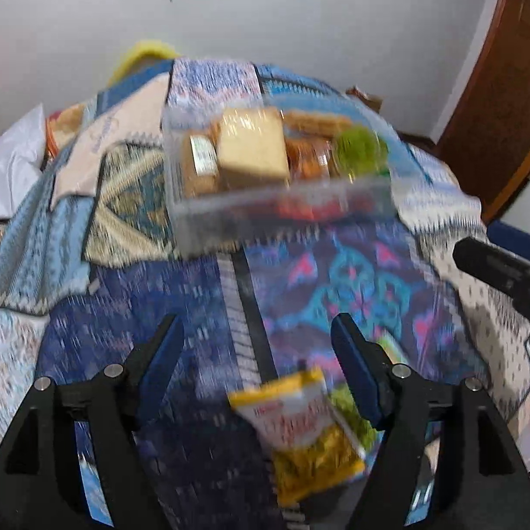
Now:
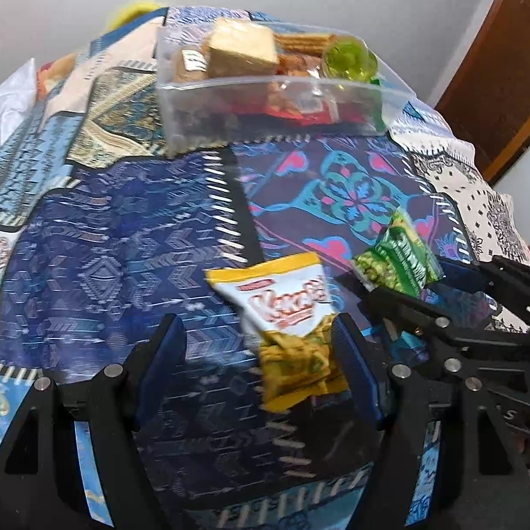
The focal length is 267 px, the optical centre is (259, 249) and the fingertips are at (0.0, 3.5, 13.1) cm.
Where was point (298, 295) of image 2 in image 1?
[304, 412]
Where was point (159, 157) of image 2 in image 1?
[175, 261]
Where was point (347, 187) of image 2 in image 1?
[354, 290]
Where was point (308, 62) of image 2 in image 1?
[317, 150]
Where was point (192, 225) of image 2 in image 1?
[212, 343]
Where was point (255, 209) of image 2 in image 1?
[268, 325]
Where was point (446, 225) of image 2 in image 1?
[446, 316]
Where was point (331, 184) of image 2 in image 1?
[338, 289]
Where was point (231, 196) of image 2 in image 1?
[246, 311]
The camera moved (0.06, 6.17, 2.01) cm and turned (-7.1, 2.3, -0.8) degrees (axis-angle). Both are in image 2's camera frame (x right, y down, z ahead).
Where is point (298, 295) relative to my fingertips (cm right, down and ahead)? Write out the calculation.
In image 1: (304, 412)
Lens distortion: too large to triangulate
Depth by eye ≈ 13.2 cm
Right of the camera = (x - centre x) × depth / focal length = (298 - 259) × 13.2 / 267 = 1.9 cm
Down from the camera = (y - centre y) × depth / focal length = (295 - 249) × 13.2 / 267 = 2.3 cm
Offset = (right, down, depth) - fingertips = (1.9, 2.3, 13.2) - (0.0, 3.5, 13.1) = (1.9, -1.2, 0.1) cm
Between the fingers? maybe
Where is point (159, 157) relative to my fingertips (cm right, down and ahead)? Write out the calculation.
In image 1: (175, 261)
Lens distortion: too large to triangulate
Depth by eye ≈ 21.4 cm
Right of the camera ≈ -8.8 cm
Down from the camera ≈ -8.1 cm
Offset = (right, down, depth) - fingertips = (-8.8, -8.1, 21.4) - (0.0, 3.5, 13.1) = (-8.8, -11.6, 8.3) cm
Between the fingers? no
